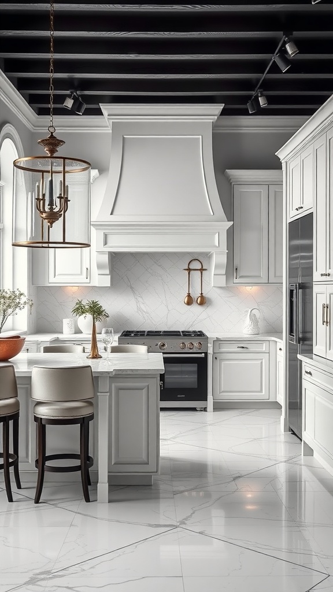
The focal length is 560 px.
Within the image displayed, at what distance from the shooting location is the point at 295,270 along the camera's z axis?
5.02 metres

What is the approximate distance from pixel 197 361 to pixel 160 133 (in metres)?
2.54

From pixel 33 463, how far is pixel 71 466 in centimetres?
43

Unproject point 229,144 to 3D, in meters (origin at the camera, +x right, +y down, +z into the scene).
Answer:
(0.75, -1.81, 6.64)

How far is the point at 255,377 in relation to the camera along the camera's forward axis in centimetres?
624

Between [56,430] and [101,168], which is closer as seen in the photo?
[56,430]

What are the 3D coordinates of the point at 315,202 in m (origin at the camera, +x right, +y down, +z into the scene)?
(1.17, -0.73, 4.34)

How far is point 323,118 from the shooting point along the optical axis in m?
4.04

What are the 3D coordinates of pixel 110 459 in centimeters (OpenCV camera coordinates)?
(-37, 110, 372)

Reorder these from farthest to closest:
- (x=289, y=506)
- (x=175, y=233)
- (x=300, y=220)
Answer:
(x=175, y=233), (x=300, y=220), (x=289, y=506)

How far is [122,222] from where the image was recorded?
5.91m

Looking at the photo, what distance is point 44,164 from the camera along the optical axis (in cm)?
329

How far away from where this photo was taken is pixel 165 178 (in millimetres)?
6039

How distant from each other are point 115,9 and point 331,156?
1875 millimetres

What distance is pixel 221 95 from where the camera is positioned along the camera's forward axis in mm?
5820

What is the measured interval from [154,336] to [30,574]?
145 inches

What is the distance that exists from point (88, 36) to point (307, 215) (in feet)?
7.51

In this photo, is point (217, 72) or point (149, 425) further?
point (217, 72)

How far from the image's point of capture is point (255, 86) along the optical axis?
5.55 meters

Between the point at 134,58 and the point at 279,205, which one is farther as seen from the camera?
the point at 279,205

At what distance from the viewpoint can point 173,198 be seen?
6.01m

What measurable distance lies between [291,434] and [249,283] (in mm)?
1869

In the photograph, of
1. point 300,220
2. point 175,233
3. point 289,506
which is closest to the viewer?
point 289,506
